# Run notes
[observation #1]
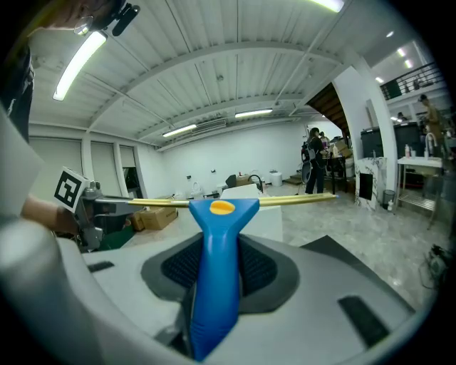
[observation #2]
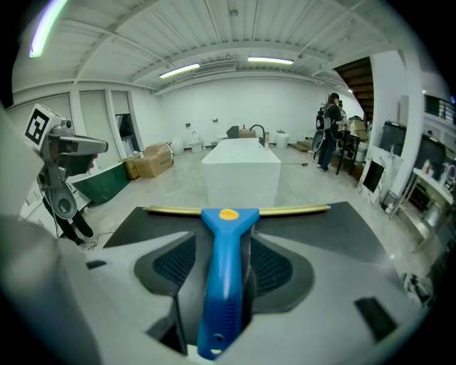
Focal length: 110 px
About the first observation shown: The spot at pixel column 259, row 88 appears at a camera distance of 2.1 m.
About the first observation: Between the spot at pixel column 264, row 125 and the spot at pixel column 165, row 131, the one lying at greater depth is the spot at pixel column 264, row 125.
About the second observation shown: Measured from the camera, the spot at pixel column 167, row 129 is 4.1 m away.
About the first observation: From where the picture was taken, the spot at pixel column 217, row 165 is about 4.5 m away.
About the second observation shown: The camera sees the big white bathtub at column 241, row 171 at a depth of 1.0 m.
